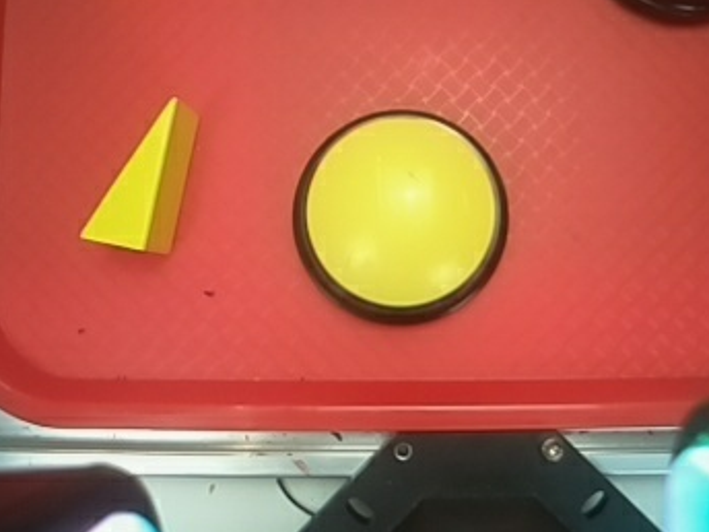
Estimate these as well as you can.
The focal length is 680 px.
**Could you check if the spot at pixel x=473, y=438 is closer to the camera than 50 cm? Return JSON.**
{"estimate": true}

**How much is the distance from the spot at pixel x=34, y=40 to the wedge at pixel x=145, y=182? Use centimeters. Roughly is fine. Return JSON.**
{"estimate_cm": 10}

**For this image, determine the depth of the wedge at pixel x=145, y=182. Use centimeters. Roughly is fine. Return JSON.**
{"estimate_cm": 27}

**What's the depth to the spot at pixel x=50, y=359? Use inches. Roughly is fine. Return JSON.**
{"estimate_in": 12}

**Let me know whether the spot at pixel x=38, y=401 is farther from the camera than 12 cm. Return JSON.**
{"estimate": true}

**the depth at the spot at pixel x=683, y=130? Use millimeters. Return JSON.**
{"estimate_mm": 283}

